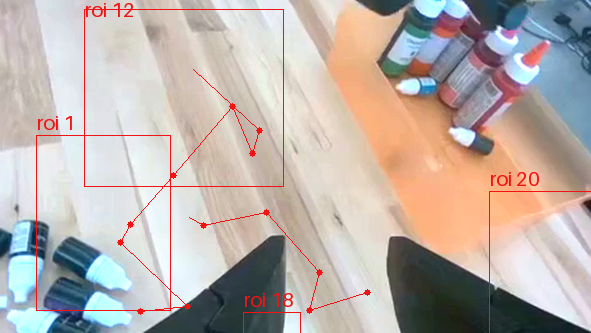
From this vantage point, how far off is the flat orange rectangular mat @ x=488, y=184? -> 16.7 inches
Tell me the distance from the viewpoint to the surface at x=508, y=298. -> 2.7 inches
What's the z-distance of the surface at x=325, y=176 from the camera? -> 14.4 inches
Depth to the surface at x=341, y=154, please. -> 15.2 inches
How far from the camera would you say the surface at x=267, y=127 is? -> 14.9 inches
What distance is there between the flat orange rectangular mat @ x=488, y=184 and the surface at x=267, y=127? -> 9.3 inches
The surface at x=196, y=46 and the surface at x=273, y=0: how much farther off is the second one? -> 3.2 inches
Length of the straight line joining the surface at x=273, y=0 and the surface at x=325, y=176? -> 9.6 inches
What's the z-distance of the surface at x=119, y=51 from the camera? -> 14.8 inches
